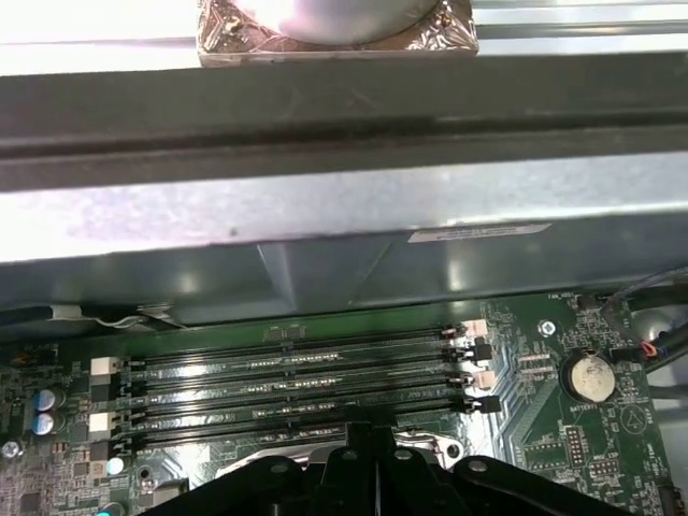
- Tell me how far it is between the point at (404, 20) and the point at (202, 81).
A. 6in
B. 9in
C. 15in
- B.
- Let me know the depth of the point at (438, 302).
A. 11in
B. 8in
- B.
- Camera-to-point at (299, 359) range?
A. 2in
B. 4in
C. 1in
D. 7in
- D.
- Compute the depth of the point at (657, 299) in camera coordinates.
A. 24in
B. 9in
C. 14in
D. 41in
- B.
